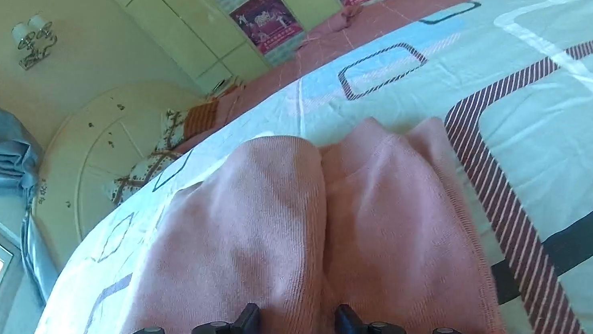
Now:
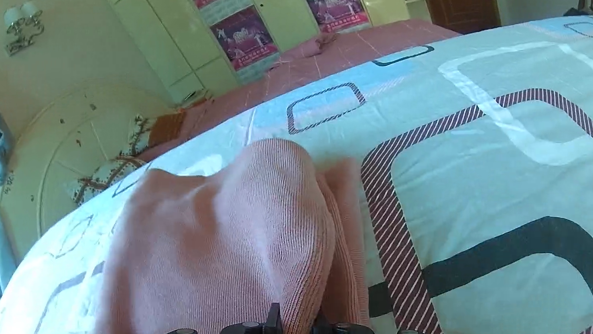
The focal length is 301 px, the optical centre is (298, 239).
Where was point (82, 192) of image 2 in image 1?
[121, 192]
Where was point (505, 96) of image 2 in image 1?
[574, 48]
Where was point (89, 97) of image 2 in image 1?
[116, 98]
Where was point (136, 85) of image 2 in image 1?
[163, 81]
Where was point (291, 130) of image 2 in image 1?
[349, 95]
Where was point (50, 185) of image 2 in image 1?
[86, 189]
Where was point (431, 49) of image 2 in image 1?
[478, 4]
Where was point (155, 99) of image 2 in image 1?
[185, 92]
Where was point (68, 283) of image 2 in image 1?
[113, 288]
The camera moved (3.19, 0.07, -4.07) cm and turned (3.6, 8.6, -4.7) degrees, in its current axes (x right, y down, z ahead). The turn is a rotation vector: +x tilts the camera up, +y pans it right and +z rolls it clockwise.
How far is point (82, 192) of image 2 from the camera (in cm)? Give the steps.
In image 1: (121, 192)
Lens distortion: too large to triangulate
Depth ≈ 115.8 cm
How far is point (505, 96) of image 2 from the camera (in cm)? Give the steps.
In image 1: (574, 48)
Lens distortion: too large to triangulate
Depth ≈ 23.6 cm
